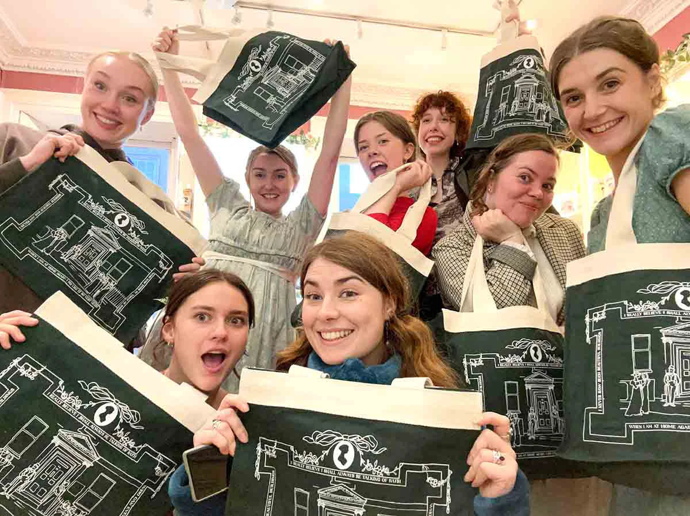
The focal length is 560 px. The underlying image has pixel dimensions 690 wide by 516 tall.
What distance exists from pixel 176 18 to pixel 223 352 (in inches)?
123

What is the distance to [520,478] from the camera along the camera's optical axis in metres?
1.00

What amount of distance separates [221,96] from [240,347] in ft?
2.67

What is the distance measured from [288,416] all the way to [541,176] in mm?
1036

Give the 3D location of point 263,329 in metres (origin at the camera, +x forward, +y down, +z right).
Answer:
(1.89, 0.24, -0.28)

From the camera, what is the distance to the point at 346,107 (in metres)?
1.95

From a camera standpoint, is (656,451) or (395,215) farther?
(395,215)

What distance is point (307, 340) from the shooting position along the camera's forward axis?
137 cm

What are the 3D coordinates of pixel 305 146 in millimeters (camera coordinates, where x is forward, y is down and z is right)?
(4449, -884, -314)

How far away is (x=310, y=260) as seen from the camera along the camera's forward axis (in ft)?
4.52

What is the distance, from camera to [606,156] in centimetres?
138

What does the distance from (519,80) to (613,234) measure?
828mm

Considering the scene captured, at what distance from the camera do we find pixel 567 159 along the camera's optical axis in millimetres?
3984

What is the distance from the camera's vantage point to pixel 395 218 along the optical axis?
172cm

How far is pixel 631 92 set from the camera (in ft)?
4.15

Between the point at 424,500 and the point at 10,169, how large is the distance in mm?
1386

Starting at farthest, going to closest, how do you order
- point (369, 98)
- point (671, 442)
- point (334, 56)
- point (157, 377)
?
point (369, 98) → point (334, 56) → point (157, 377) → point (671, 442)

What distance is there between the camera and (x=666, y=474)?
1.01 metres

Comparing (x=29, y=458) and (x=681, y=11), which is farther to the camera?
(x=681, y=11)

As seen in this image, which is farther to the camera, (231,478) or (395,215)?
(395,215)

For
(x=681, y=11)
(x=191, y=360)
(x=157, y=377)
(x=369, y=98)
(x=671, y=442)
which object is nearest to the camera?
(x=671, y=442)

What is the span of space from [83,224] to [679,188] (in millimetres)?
1474

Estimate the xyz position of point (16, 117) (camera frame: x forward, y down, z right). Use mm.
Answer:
(4234, -1064, -2488)
